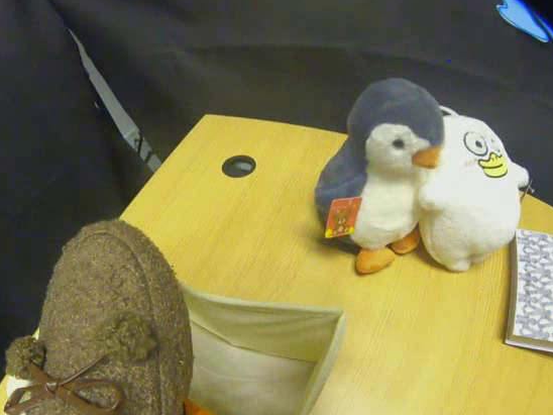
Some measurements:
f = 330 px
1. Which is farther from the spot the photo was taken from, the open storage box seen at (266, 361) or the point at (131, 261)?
The open storage box seen at (266, 361).
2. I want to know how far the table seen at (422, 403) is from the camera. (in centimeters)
27.5 cm.
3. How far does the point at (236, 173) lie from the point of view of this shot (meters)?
0.539 m.
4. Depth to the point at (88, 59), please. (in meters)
0.690 m.
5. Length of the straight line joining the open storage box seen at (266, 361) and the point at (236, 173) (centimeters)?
34.0 cm.
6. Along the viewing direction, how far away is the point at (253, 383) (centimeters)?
29.8 cm.
